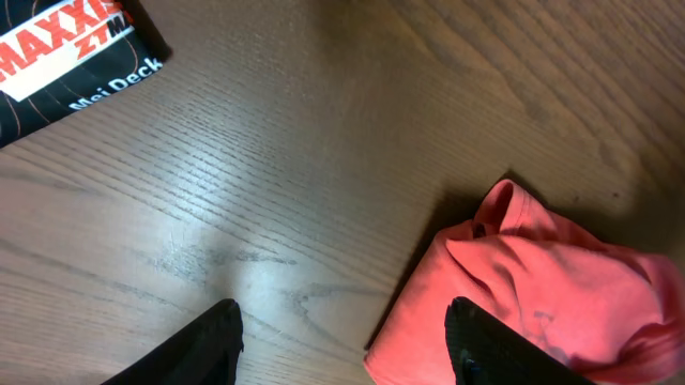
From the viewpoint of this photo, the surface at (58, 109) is 7.5 inches away.
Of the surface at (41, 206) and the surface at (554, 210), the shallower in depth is the surface at (41, 206).
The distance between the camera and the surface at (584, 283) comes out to 10.3 inches.
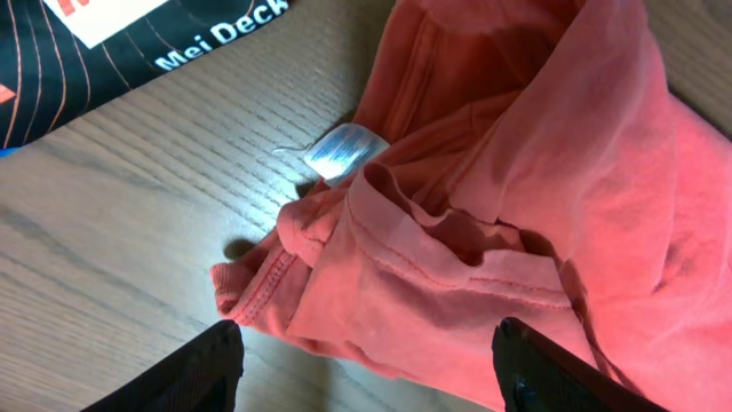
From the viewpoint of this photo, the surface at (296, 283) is 6.8 inches away.
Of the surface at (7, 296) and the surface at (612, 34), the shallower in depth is the surface at (612, 34).
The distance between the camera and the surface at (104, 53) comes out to 5.3 inches.
